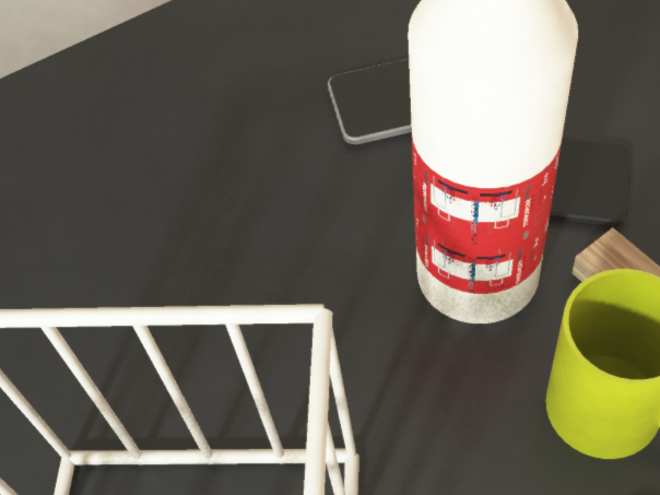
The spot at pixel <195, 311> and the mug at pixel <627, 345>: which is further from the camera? the mug at pixel <627, 345>
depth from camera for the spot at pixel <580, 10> 0.826 m
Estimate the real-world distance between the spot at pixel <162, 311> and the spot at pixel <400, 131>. 0.347 m
